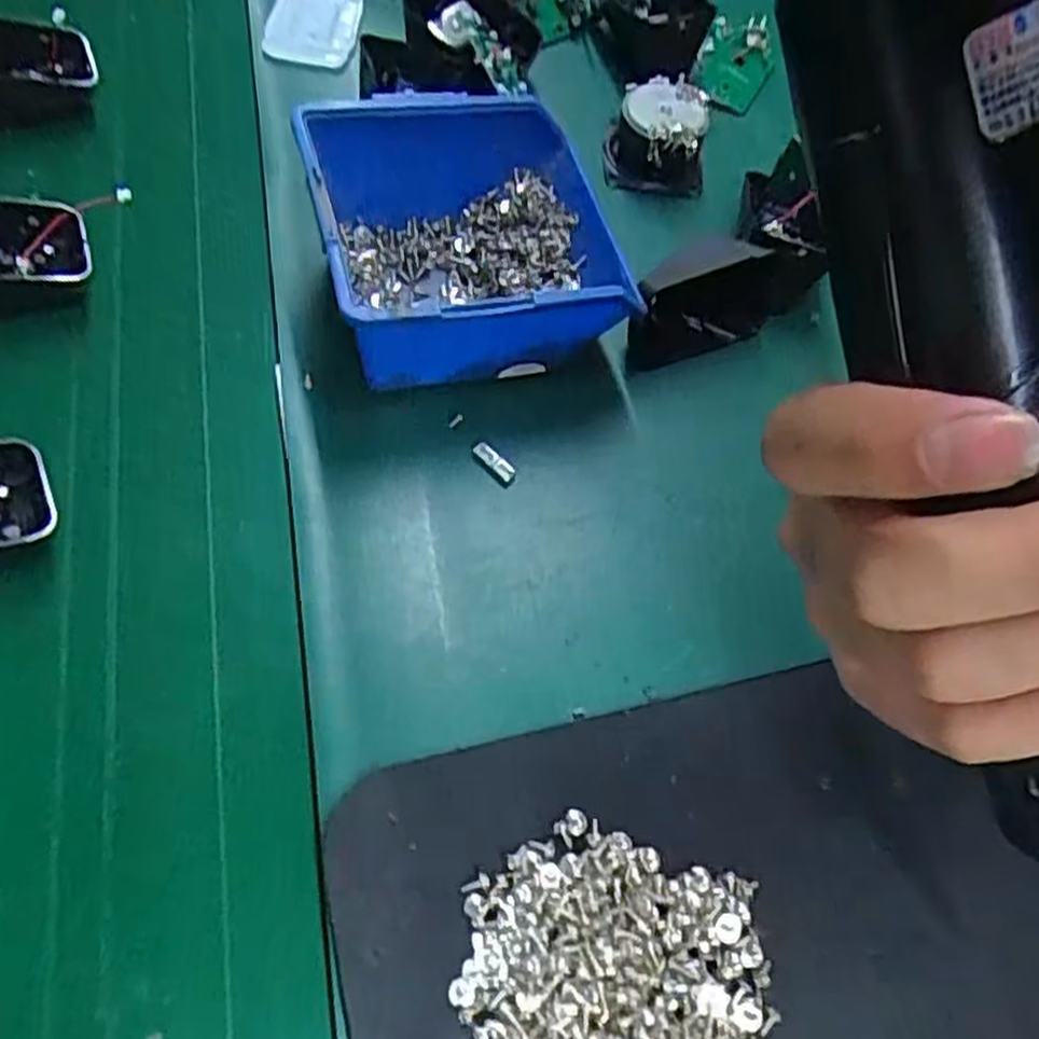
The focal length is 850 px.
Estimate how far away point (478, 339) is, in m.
0.311
